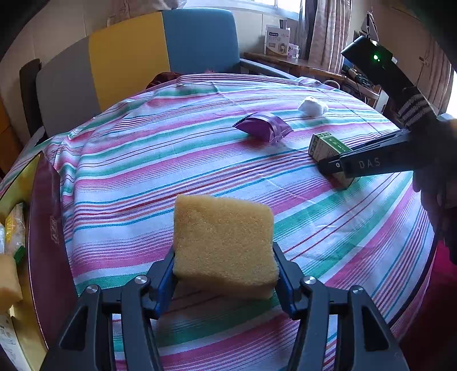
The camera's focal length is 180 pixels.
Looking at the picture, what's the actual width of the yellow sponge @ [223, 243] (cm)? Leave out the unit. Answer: 5.6
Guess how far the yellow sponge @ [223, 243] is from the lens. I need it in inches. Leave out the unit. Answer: 3.7
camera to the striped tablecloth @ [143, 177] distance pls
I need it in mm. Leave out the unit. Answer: 170
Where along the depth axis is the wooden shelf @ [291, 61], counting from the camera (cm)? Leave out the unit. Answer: 69.5
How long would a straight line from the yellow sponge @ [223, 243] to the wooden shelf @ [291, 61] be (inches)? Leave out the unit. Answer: 41.6
